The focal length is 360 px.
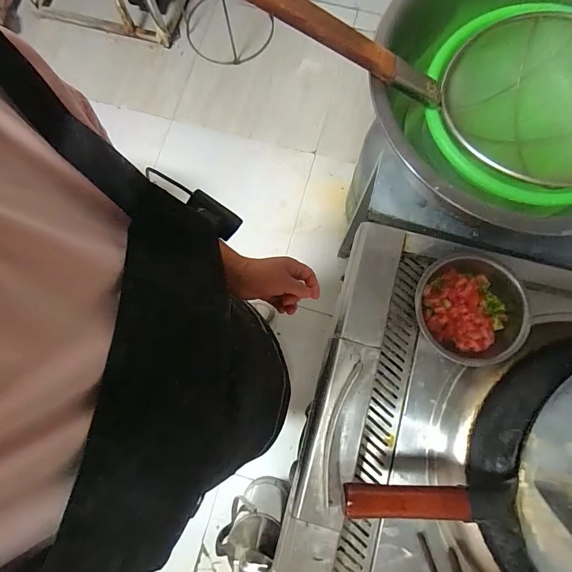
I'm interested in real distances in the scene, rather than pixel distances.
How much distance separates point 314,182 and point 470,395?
107.9 cm

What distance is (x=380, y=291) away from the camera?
0.55 m

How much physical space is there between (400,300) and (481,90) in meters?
0.36

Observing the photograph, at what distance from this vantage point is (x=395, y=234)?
0.55 m

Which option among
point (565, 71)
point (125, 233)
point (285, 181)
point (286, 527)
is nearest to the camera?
point (125, 233)

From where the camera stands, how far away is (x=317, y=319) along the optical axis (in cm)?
130.3

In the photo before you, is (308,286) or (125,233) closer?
(125,233)

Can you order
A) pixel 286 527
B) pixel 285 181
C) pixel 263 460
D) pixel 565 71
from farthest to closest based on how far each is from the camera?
pixel 285 181 > pixel 263 460 > pixel 565 71 > pixel 286 527

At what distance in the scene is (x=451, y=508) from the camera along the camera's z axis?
1.293 ft

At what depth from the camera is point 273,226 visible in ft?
4.48

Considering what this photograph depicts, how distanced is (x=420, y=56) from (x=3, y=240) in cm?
63.7

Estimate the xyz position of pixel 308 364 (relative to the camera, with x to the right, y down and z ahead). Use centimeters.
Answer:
(8.2, 28.2, 128.3)

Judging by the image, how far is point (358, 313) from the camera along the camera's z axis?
1.794 ft

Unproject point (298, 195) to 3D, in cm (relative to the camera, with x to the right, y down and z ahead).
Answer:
(4.9, -35.8, 142.1)

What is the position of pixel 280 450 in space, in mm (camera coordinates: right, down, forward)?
(-17, 544, 1185)

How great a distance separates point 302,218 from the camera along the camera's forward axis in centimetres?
136.7

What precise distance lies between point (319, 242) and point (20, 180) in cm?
118.6

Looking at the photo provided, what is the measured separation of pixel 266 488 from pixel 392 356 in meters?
0.78

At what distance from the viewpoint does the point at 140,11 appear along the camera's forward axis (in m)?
1.44

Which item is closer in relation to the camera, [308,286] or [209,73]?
[308,286]

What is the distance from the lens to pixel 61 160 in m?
0.21

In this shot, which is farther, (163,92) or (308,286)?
(163,92)

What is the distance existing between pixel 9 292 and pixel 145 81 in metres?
1.70
